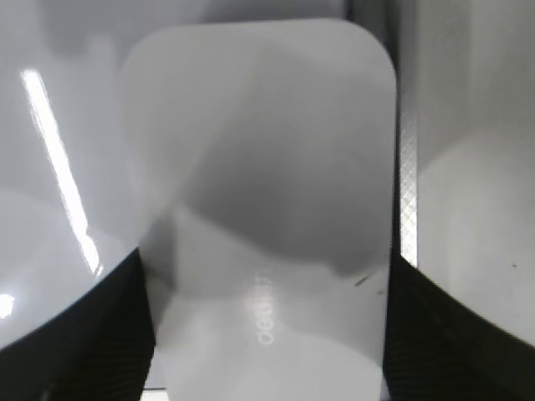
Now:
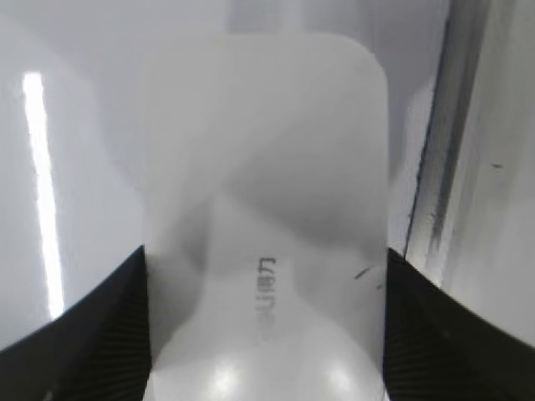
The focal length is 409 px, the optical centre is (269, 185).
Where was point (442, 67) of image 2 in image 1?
out of view
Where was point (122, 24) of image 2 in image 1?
out of view
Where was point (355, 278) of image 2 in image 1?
moved
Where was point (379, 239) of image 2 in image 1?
moved
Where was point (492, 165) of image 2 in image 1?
out of view
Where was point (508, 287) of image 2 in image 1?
out of view
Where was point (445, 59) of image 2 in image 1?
out of view
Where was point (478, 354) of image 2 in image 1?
on the gripper
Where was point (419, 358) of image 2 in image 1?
on the gripper
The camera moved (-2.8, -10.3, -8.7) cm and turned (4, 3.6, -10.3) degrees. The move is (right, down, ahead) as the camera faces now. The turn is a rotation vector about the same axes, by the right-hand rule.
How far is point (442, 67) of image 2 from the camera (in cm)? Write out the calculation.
Same point in image 1: out of view, so can't triangulate
Depth: about 16.4 cm
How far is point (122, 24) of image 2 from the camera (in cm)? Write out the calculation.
Same point in image 1: out of view, so can't triangulate
Depth: about 16.7 cm
